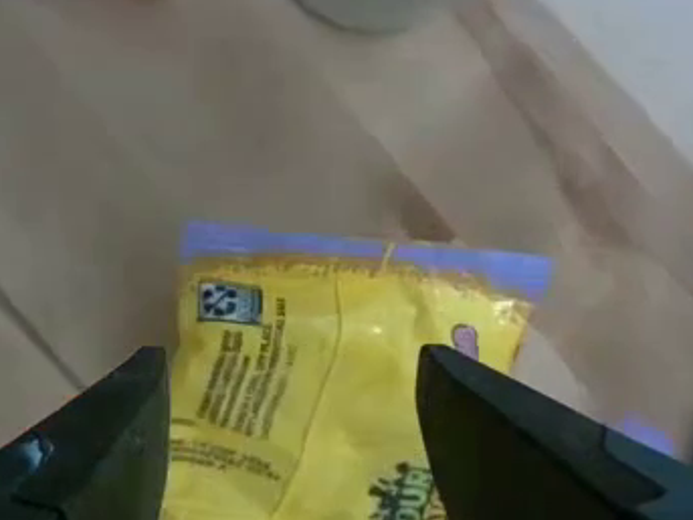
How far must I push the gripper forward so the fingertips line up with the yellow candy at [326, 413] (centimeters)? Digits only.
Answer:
2
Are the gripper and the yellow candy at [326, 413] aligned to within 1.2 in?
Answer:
Yes
